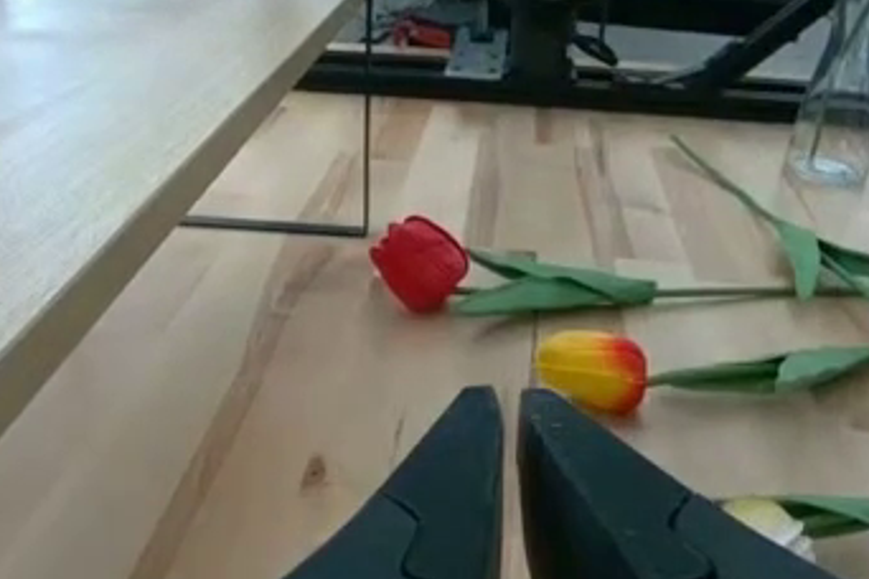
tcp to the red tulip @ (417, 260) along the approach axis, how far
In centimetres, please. The gripper's remaining advance to be level with the red tulip @ (417, 260) is 28.6 centimetres.
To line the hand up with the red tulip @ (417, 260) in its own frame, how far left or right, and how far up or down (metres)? Aligning the claw with the red tulip @ (417, 260) in the end effector's frame takes 0.020 metres to the left and 0.074 metres down.
